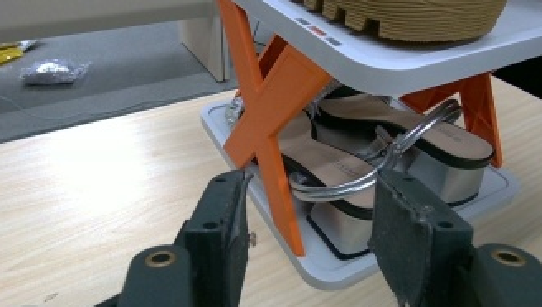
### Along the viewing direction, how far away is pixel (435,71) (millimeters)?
156

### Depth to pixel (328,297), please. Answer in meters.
0.249

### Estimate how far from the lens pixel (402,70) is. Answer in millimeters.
147

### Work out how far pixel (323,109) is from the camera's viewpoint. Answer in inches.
15.8

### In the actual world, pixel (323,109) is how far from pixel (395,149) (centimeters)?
17.7

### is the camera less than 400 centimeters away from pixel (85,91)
yes

